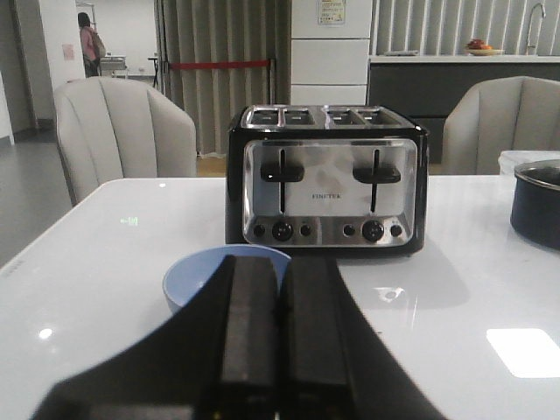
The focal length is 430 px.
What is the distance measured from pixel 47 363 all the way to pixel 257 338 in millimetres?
390

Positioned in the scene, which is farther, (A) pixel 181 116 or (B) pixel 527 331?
(A) pixel 181 116

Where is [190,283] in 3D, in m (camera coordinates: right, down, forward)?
(-0.095, 0.098, 0.453)

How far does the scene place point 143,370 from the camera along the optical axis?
0.066 m

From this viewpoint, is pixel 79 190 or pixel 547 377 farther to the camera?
pixel 79 190

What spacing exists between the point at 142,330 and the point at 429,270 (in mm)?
351

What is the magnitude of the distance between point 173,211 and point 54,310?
305 millimetres

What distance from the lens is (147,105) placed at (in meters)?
1.610

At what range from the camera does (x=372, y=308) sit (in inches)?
18.52

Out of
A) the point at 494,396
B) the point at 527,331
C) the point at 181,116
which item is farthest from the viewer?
the point at 181,116

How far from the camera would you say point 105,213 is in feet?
2.417

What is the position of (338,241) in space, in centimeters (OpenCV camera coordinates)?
(7.3, 6.6, 54.8)

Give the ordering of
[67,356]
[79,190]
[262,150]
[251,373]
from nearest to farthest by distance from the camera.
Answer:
1. [251,373]
2. [67,356]
3. [262,150]
4. [79,190]

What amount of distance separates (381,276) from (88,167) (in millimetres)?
1224

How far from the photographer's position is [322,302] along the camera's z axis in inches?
3.66

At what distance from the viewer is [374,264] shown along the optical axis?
567 millimetres

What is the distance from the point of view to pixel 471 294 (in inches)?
19.63

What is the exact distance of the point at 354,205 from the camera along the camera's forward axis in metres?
0.545

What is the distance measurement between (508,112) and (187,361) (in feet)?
6.131

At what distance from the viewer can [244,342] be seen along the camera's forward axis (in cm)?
8.0

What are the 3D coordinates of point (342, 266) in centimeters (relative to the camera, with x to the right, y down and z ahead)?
(8.1, 9.9, 56.2)

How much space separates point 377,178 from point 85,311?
36.0 cm

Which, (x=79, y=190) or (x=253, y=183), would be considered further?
(x=79, y=190)
